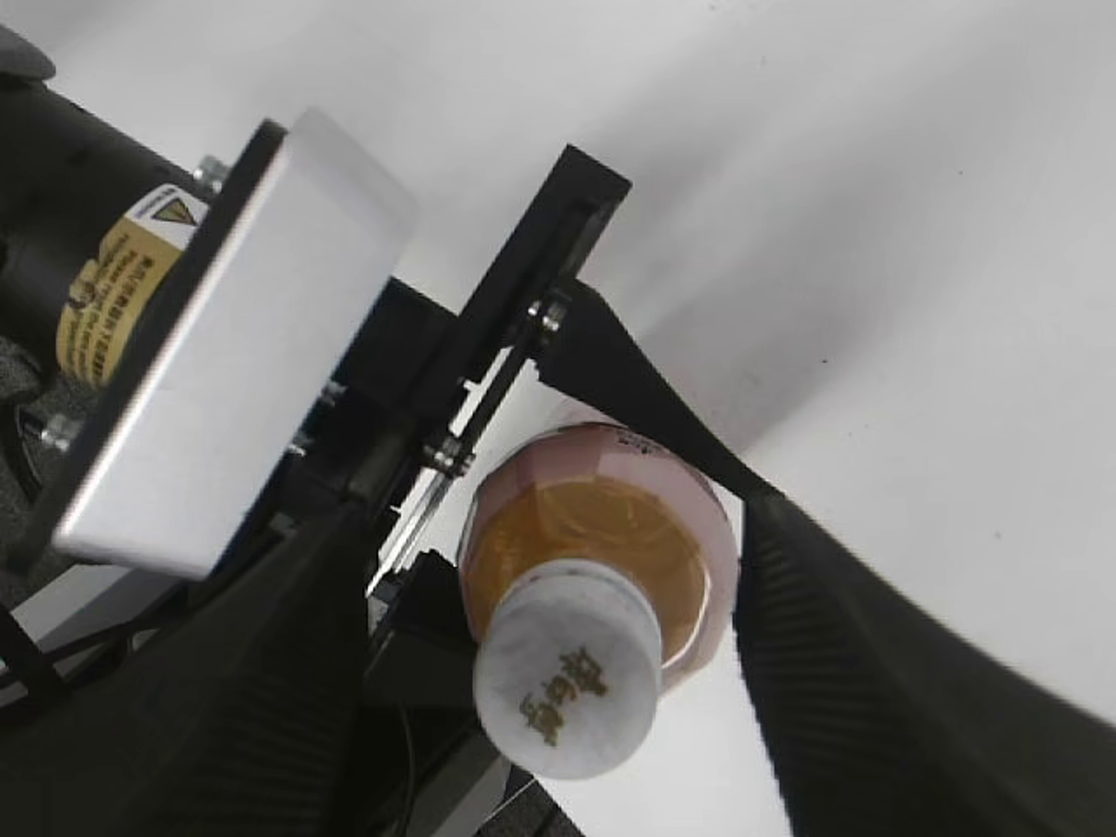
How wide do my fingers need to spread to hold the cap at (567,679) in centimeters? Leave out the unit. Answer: 2.8
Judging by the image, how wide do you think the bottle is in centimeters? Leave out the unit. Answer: 5.6
